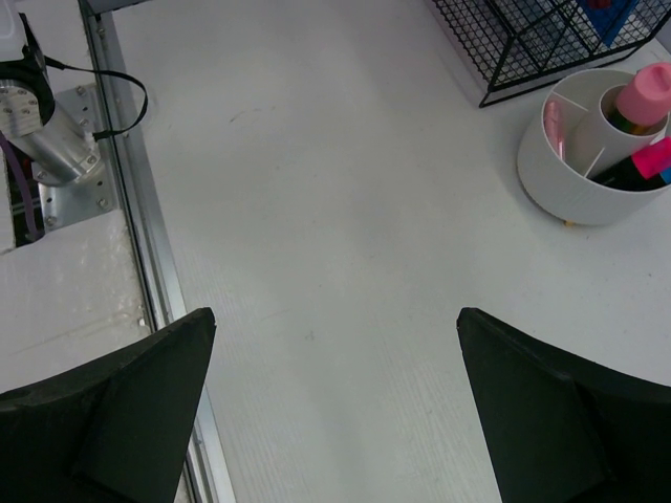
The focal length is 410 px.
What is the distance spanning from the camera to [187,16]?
1.954ft

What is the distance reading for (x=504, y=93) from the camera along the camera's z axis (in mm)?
530

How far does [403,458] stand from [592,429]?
0.348 m

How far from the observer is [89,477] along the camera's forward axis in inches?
2.96

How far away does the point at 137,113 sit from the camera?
1.748 feet

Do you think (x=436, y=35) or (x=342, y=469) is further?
(x=436, y=35)

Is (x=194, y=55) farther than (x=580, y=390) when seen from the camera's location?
Yes

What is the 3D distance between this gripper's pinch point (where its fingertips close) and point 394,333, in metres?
0.286

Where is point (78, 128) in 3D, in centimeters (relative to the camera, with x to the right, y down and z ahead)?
(-30.3, -14.6, 47.1)

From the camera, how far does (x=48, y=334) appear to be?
0.426 m

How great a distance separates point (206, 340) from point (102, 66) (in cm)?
58.1

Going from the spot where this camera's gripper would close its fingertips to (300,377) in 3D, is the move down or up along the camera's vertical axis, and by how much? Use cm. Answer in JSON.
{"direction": "down", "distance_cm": 9.9}

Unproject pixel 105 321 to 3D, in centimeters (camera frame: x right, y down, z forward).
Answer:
(-24.7, 7.0, 43.0)

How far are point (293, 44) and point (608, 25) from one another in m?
0.401

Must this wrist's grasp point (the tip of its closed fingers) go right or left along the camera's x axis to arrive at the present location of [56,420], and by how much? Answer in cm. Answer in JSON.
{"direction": "left", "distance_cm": 4.4}

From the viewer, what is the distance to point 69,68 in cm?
53.3

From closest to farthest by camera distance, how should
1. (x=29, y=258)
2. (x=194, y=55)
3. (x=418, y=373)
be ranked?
(x=418, y=373) < (x=29, y=258) < (x=194, y=55)

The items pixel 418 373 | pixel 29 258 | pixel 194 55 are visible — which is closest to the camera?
pixel 418 373

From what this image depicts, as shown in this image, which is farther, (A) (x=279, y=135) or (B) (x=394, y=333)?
(A) (x=279, y=135)

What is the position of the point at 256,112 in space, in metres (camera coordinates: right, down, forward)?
(-0.108, -0.182, 0.529)

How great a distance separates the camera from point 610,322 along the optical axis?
422 millimetres

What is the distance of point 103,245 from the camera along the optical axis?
46.1 cm

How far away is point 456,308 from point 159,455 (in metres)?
0.367

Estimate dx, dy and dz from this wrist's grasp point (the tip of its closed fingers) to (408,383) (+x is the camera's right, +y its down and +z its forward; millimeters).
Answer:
(69, 103, 257)

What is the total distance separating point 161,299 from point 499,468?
40.5 cm

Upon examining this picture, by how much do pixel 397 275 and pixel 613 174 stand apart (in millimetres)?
233

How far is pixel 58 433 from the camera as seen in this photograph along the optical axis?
0.219 feet
